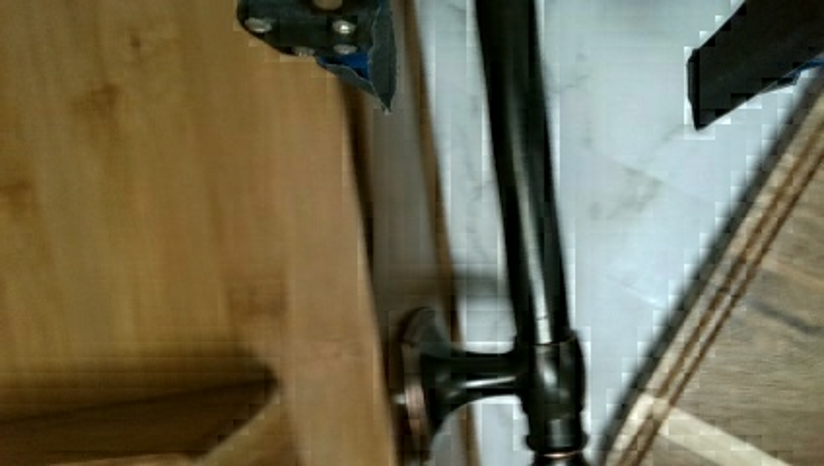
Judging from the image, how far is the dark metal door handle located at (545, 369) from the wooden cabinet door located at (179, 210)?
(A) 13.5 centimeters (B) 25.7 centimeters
(A) 13.5 centimeters
